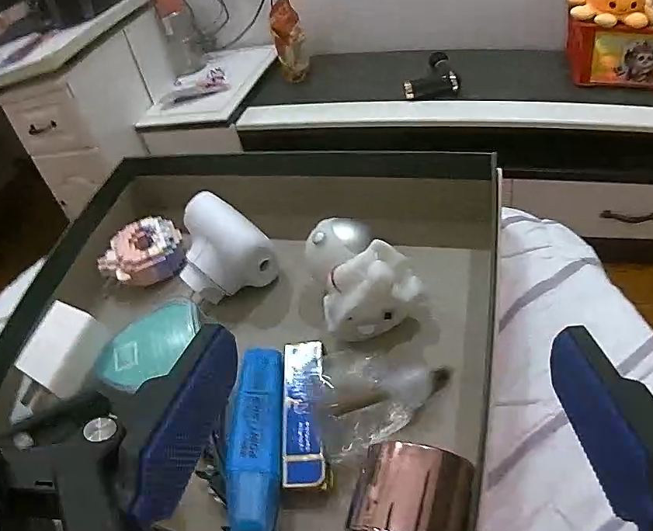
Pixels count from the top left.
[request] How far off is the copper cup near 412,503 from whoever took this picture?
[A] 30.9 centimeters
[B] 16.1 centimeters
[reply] [B]
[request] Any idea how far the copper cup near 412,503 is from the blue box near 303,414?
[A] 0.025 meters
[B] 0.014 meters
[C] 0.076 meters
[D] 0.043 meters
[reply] [C]
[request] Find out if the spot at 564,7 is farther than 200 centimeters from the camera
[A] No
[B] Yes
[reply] [A]
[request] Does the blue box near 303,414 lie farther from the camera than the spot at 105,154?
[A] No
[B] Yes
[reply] [A]
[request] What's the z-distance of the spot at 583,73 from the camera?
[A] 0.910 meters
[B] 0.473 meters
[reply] [A]
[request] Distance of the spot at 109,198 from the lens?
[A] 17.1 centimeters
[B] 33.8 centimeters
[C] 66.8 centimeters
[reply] [B]
